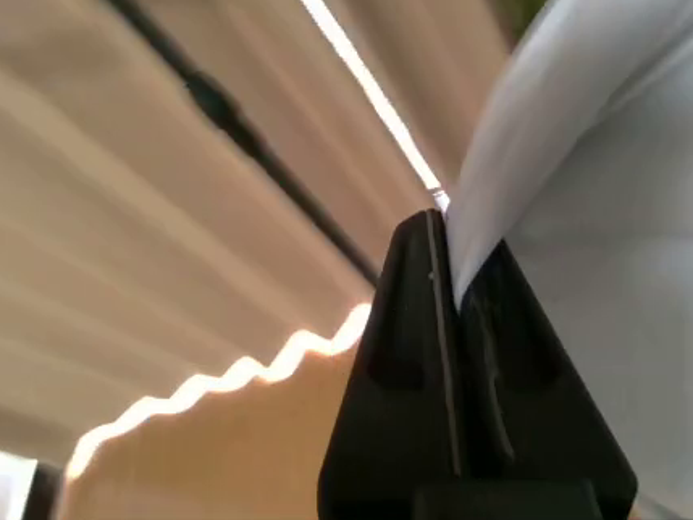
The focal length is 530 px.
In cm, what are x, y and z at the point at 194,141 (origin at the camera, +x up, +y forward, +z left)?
(17.0, 76.8, 21.3)

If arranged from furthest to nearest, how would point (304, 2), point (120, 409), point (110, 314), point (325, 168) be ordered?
point (120, 409)
point (110, 314)
point (325, 168)
point (304, 2)

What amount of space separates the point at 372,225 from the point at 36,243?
0.556 metres

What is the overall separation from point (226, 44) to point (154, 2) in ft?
0.291

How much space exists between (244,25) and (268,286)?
1.755ft

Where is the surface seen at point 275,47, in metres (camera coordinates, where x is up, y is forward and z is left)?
(0.268, 0.666, 0.088)

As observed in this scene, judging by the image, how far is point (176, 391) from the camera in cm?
137.1

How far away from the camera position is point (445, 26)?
65.7 cm

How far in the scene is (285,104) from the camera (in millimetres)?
733

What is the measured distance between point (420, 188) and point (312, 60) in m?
0.278

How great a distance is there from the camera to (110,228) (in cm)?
90.1

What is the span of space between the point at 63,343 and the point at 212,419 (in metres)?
0.400

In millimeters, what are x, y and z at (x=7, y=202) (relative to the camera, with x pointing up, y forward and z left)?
(87, 839, 507)

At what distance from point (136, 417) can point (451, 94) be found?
121.4 cm

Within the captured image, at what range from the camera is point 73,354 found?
1.201 meters

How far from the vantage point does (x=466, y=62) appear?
2.288 ft

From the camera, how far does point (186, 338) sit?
117.6cm

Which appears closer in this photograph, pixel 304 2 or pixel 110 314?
pixel 304 2

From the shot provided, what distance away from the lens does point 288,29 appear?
64.0 centimetres

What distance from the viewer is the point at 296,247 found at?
962 mm

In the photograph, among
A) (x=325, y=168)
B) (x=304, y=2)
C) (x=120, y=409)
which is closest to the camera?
(x=304, y=2)

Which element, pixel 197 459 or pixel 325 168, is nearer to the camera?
pixel 325 168

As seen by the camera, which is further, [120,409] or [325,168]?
[120,409]
